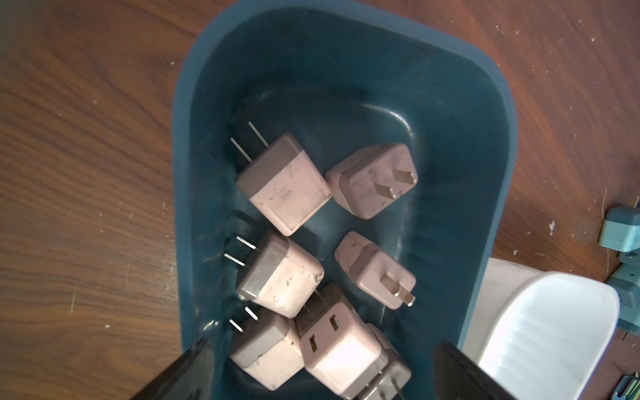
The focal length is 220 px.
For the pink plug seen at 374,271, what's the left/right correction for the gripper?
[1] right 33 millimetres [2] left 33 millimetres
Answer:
[1]
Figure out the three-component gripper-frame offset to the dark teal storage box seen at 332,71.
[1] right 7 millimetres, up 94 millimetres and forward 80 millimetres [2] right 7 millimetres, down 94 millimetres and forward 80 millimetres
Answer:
[1]
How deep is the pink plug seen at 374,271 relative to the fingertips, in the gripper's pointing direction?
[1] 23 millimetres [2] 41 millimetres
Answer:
[2]
